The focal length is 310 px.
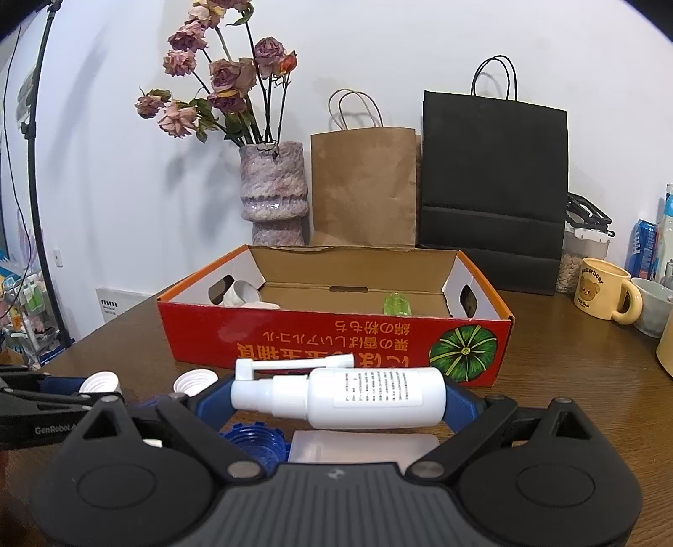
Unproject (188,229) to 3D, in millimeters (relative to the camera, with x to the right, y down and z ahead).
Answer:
(-408, -203, 765)

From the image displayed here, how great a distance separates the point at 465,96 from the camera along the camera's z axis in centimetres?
39.3

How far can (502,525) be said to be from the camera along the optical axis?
36mm

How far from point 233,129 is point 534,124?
21.13 inches

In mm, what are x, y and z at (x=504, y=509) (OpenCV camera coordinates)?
(29, 36, 40)

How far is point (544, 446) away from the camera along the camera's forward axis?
0.055 metres

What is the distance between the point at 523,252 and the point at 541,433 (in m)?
0.479

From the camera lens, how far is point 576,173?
455 mm

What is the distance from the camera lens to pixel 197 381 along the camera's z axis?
0.817 ft

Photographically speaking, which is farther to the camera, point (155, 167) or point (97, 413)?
point (155, 167)

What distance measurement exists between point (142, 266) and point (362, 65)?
86.5 cm

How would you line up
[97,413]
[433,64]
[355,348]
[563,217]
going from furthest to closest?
[433,64], [563,217], [355,348], [97,413]

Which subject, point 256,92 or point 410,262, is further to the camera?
point 256,92

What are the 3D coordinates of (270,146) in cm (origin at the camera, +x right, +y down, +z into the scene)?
(-11.9, -27.7, 49.2)

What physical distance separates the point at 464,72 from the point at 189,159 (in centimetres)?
67.8

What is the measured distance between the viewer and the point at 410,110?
1.684 feet

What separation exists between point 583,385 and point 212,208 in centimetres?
81.3

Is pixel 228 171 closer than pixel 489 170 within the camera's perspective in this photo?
No

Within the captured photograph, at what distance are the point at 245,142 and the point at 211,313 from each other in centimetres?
41.8

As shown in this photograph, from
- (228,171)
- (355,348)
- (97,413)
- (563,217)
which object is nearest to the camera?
(97,413)

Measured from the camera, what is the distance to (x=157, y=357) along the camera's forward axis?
309mm

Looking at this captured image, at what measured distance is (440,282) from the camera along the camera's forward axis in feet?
1.484

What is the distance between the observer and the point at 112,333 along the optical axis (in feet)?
1.172
